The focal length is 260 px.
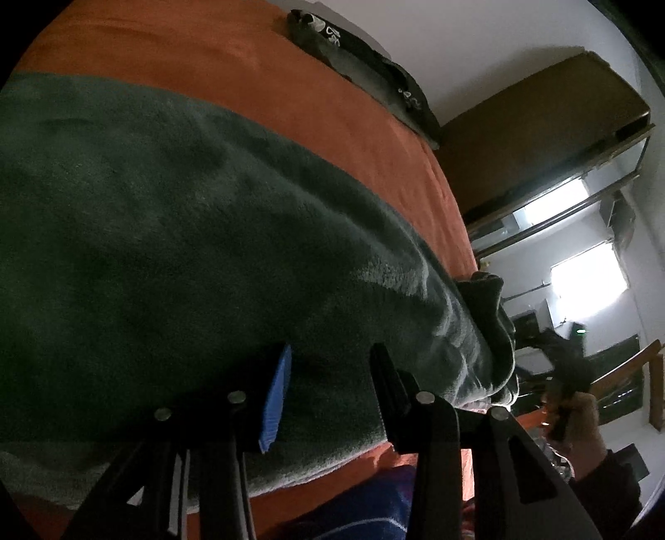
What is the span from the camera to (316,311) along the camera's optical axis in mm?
139

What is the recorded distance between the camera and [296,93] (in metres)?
0.270

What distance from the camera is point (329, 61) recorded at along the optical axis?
406 mm

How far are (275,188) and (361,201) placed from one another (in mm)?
73

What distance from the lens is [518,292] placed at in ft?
7.599

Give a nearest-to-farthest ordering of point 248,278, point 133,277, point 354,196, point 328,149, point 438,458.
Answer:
point 438,458 → point 133,277 → point 248,278 → point 354,196 → point 328,149

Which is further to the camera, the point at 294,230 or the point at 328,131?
the point at 328,131

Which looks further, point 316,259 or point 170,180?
point 316,259

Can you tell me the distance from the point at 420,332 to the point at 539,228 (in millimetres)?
1581

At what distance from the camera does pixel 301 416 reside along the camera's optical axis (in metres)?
0.113

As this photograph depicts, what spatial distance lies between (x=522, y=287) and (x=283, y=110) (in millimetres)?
3027

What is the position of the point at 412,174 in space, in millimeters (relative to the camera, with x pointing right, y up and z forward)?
(157, 203, 441)

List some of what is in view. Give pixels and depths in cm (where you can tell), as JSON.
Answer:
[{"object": "orange bed cover", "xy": [291, 96], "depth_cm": 25.8}, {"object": "dark green fleece garment", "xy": [207, 249], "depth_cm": 11.0}, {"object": "wooden cabinet", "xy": [541, 124]}]

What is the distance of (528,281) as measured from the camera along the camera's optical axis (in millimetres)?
2236

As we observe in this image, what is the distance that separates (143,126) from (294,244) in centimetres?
11.4

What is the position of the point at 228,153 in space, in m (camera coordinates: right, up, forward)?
(-0.057, 0.072, 0.124)

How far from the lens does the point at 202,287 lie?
10.5 centimetres

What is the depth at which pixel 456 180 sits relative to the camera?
107.8cm
